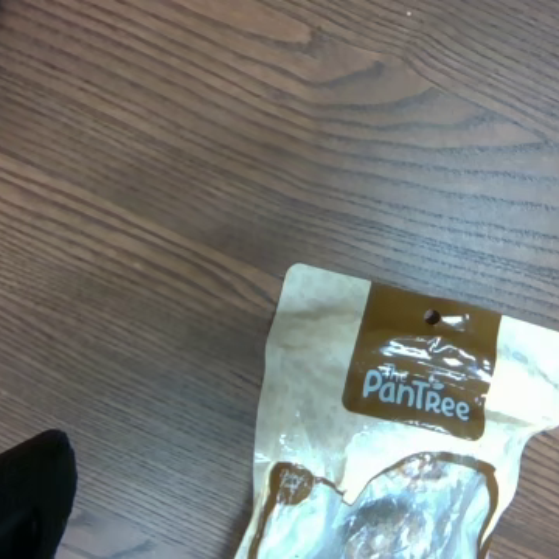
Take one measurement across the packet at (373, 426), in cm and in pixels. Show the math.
True size ≈ 13.6 cm
Edge pixels: (260, 410), (521, 447)
Apparent size = sqrt((521 - 260)^2 + (447 - 410)^2) = 264 px
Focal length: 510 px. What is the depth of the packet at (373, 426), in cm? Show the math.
Depth = focal length * true size / apparent size = 510 * 13.6 / 264 = 26.3 cm
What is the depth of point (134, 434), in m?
0.27
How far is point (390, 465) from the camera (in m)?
0.25
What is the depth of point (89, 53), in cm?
25.3
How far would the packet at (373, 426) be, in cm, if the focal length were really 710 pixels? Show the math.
Depth = focal length * true size / apparent size = 710 * 13.6 / 264 = 36.6 cm
